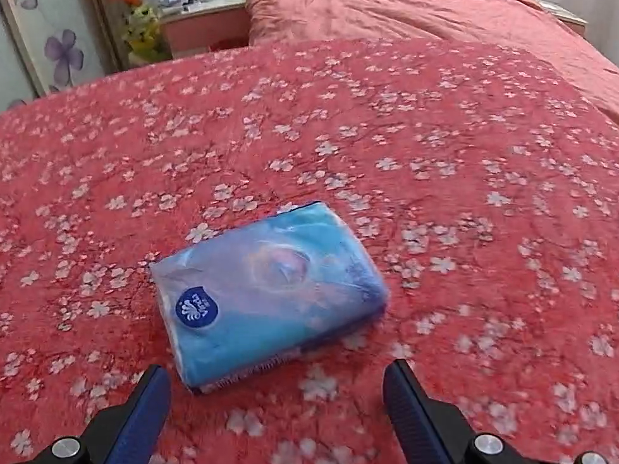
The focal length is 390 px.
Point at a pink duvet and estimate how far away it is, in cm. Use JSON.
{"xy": [351, 11], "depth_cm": 115.7}
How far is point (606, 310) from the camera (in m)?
0.13
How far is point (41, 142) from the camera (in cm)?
26.6
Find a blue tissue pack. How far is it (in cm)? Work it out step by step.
Position in the image: (267, 290)
Opposite edges: (168, 331), (366, 251)
Apparent size = √((366 − 168)² + (331 − 251)²) = 214 px
Actual size ≈ 7.2 cm
Distance from the camera = focal length × actual size / apparent size = 390 × 7.2 / 214 = 13.1 cm
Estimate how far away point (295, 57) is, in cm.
29.8
